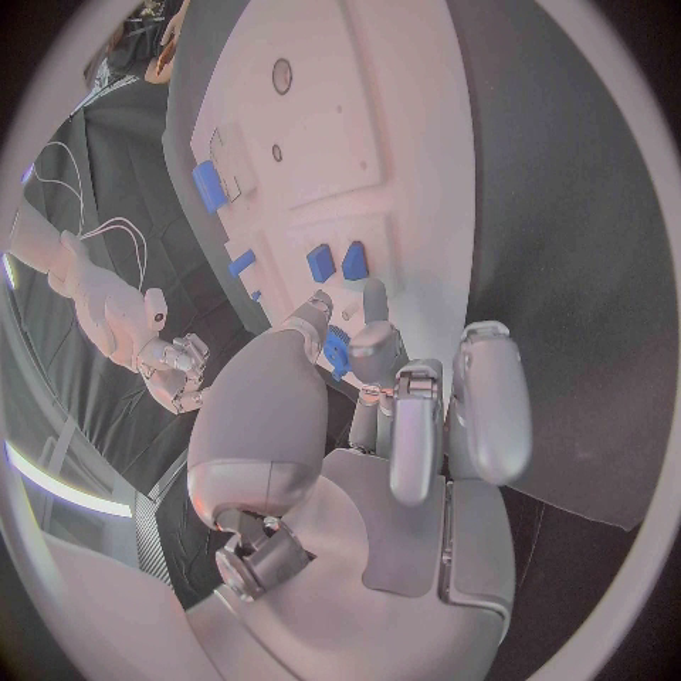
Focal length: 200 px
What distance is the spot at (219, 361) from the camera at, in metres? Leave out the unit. 1.171
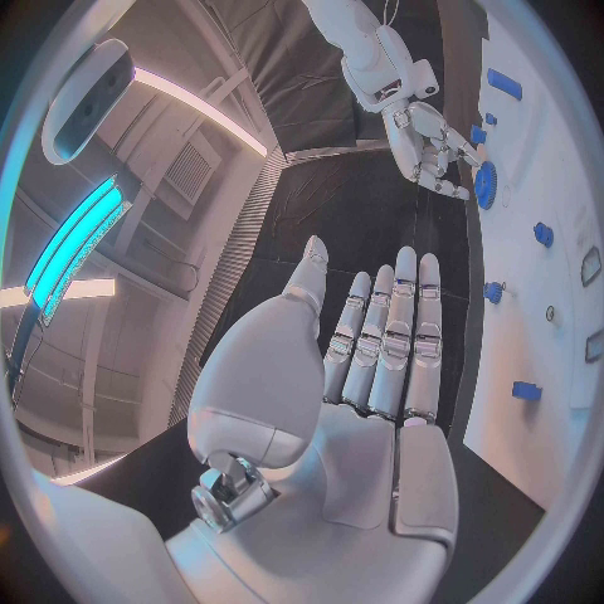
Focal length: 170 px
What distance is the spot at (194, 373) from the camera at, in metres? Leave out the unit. 1.237
